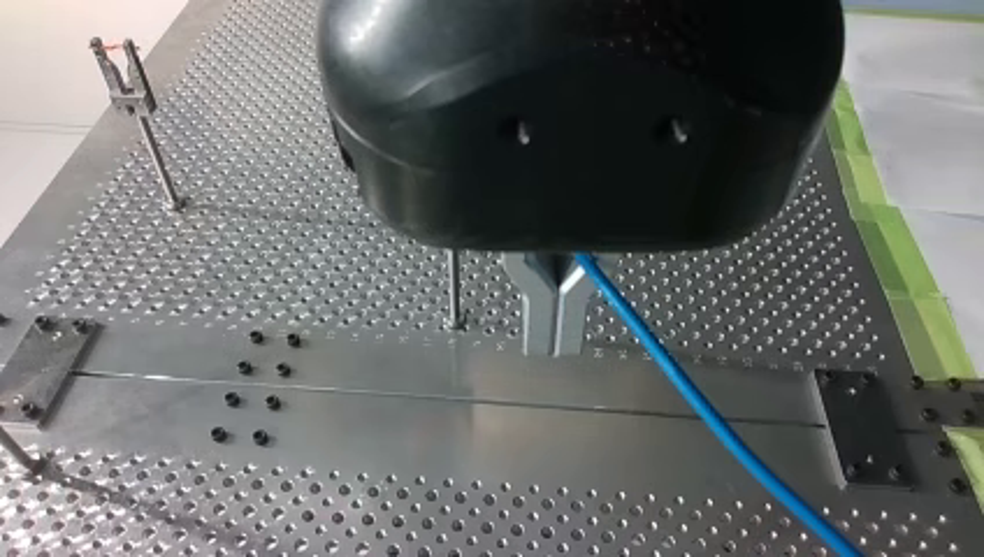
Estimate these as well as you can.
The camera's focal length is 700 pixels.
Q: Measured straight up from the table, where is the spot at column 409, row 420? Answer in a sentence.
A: The spot at column 409, row 420 is 0 mm above the table.
